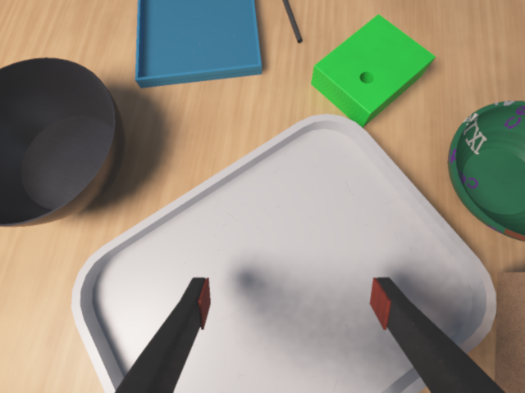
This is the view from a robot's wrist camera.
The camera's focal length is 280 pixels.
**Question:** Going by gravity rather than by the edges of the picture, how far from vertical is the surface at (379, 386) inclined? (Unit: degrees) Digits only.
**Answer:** 89

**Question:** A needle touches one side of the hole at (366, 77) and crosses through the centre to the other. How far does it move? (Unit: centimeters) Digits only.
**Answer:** 1.2

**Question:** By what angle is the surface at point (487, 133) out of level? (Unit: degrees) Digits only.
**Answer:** 44

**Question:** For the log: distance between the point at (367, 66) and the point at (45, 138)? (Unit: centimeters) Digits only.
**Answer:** 30.3

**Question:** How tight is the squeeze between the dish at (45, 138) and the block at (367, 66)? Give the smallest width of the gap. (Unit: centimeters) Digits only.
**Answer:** 16.8

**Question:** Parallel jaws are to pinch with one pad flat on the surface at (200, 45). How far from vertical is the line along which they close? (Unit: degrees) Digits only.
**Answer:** 0

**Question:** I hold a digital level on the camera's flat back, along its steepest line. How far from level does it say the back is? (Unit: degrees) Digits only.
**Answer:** 16

